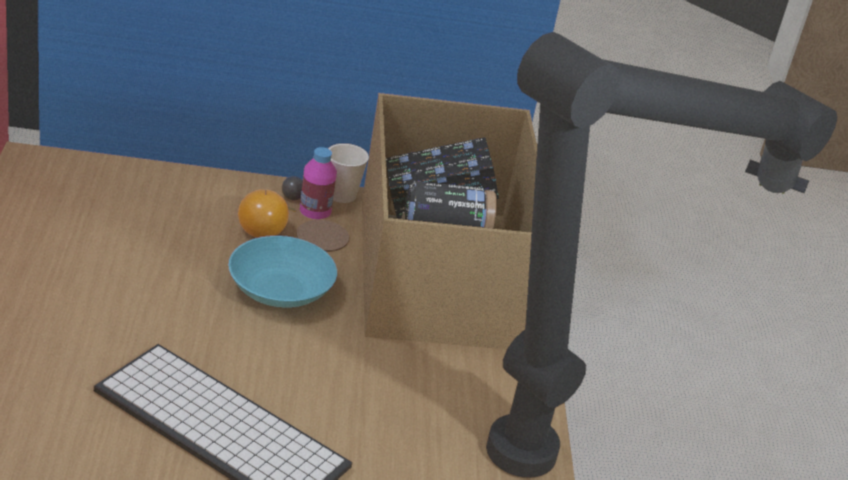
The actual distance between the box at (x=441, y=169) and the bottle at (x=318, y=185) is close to 0.23 m.
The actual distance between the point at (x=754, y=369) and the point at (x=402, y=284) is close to 1.51 m.
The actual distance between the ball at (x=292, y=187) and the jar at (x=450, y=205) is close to 0.38 m.
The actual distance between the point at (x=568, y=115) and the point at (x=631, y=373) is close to 1.79 m.
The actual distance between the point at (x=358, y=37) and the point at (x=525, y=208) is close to 0.60 m.
